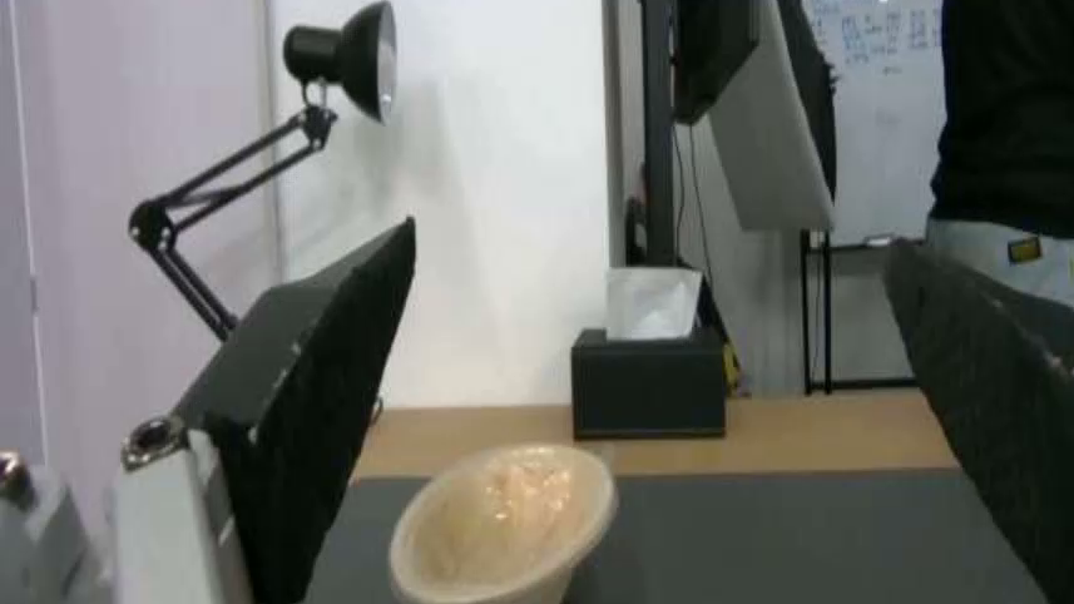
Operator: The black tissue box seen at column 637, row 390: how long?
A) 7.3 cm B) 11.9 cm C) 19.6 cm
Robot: C) 19.6 cm
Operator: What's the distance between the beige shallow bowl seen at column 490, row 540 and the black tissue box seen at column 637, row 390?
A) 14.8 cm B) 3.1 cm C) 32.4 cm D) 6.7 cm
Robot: C) 32.4 cm
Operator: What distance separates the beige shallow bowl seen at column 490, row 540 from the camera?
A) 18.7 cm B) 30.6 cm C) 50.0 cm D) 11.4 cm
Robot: C) 50.0 cm
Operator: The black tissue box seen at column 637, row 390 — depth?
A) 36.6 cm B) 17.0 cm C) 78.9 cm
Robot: C) 78.9 cm
